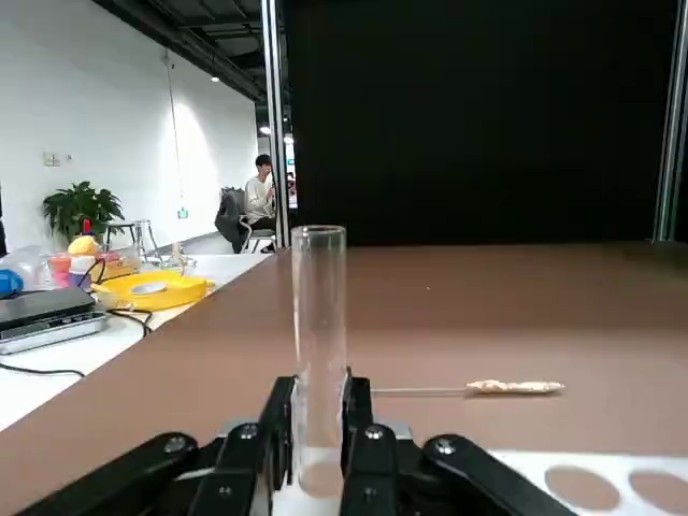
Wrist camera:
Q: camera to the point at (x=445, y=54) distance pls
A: 1204 mm.
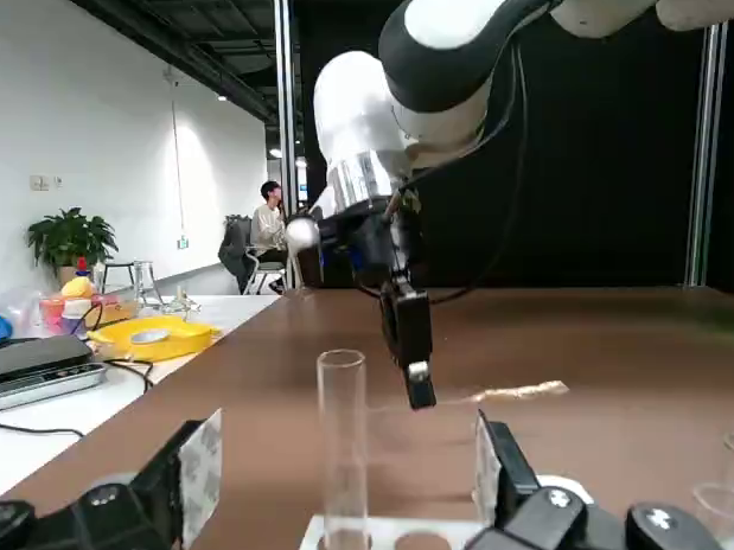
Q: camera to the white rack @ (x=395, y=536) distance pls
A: 197 mm.
